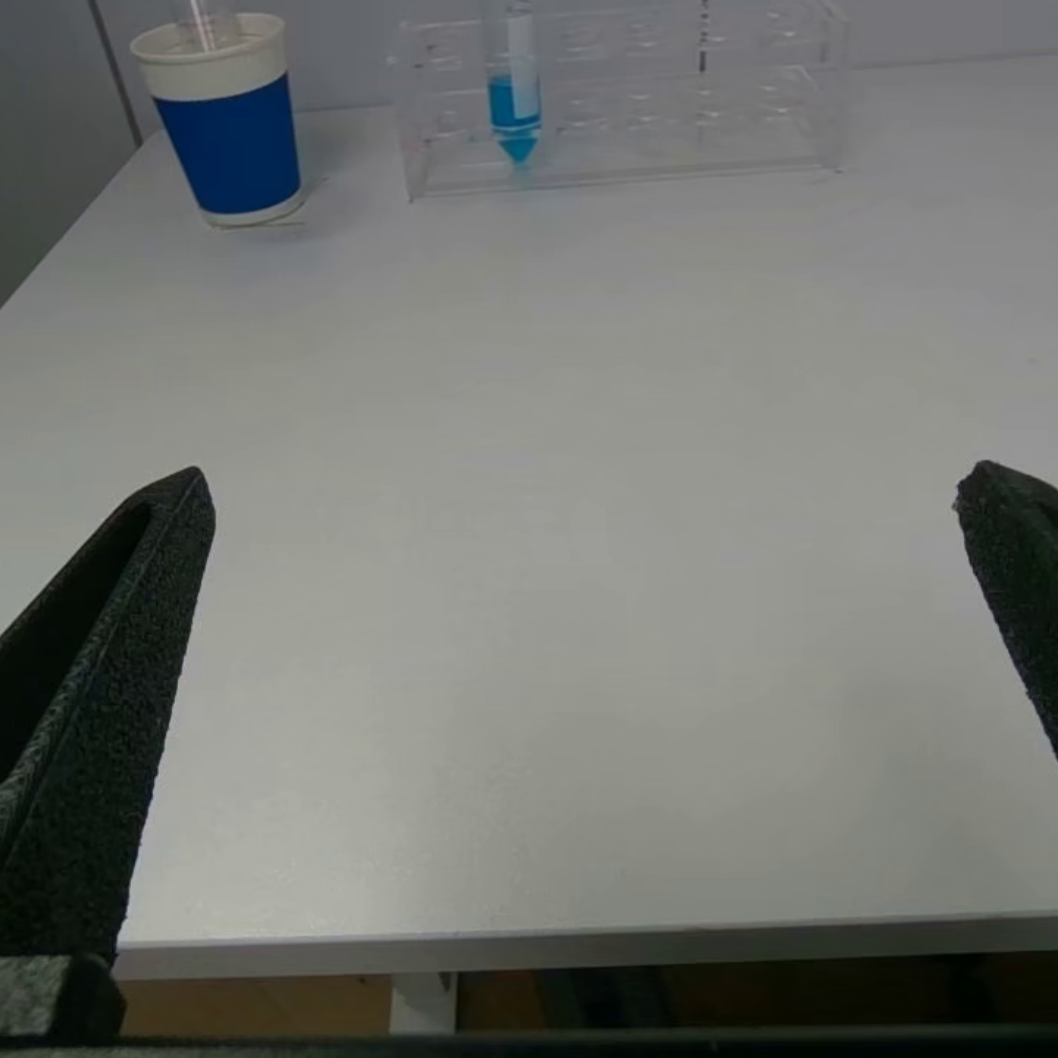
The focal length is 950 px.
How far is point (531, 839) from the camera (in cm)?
23.0
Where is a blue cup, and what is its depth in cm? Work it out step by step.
Position in the image: (227, 125)
Edges: (160, 120), (291, 104)
Size in the image = √((291 - 160)² + (120 - 104)²) = 132 px
True size ≈ 6.8 cm
Depth = focal length · true size / size in the image = 950 · 6.8 / 132 = 48.9 cm
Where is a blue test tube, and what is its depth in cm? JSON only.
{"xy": [515, 88], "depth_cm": 51.0}
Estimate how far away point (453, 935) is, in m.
0.214
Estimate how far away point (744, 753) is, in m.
0.243
